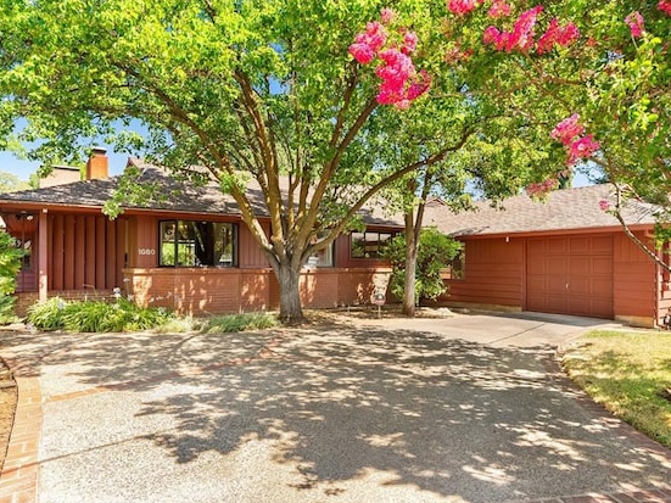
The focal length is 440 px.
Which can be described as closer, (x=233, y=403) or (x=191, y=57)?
(x=233, y=403)

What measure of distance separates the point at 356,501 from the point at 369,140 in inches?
358

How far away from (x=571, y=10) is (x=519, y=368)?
16.7 ft

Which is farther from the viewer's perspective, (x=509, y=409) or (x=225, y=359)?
(x=225, y=359)

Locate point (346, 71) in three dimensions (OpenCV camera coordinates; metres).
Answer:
(0.20, -3.28, 8.08)

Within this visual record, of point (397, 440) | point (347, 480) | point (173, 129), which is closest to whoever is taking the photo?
point (347, 480)

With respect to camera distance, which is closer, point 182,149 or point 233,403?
point 233,403

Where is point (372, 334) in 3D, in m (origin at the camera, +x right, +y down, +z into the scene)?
(0.84, 1.91, 10.24)

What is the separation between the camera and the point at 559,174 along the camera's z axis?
25.2ft

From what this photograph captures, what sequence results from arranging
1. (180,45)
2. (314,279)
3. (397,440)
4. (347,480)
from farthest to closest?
(314,279) > (180,45) > (397,440) > (347,480)

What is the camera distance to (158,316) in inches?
422

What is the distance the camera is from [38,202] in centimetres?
1017

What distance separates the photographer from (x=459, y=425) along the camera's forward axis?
4.58 metres

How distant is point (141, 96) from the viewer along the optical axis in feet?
31.3

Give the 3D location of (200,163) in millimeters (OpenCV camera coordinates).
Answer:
(-3561, -2306, 11593)

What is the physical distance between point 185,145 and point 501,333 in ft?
29.2

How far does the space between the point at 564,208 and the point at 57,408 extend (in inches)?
588

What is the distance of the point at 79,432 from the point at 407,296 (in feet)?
35.7

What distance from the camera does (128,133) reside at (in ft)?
35.6

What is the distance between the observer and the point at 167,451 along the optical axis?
3845mm

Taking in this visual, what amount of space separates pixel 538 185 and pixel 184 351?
6668mm

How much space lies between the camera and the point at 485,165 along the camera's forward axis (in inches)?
498

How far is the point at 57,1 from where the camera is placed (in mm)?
6647
